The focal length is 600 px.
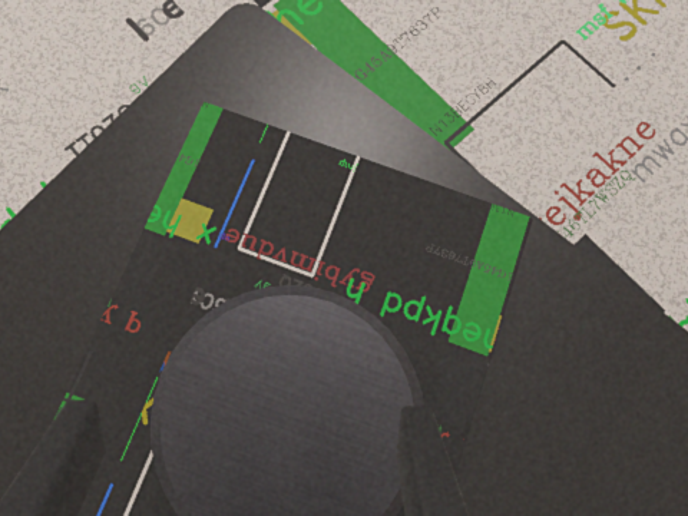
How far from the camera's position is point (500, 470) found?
9.49 inches

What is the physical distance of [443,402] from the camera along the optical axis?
0.219 m

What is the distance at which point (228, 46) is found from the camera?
281 millimetres

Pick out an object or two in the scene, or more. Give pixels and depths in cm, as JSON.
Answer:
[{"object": "book", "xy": [303, 232], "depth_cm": 23.2}, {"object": "can", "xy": [283, 409], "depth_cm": 18.1}]

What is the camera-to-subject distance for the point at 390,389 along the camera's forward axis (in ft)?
0.605

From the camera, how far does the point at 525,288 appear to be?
26.0 cm

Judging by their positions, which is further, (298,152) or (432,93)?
(432,93)

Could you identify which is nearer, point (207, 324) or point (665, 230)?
point (207, 324)

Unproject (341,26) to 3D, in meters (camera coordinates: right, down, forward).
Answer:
(-0.001, -0.112, 0.289)

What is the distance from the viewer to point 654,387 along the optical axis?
25.3 centimetres

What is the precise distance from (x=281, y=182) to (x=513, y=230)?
0.304ft

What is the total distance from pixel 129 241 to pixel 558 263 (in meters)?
0.186

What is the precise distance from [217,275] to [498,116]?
151 millimetres

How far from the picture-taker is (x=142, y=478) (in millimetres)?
206

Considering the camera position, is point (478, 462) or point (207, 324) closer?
point (207, 324)

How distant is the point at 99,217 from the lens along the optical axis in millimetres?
257

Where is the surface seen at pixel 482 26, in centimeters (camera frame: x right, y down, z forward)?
(6.7, -11.2, 29.3)

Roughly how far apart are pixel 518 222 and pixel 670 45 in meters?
0.139
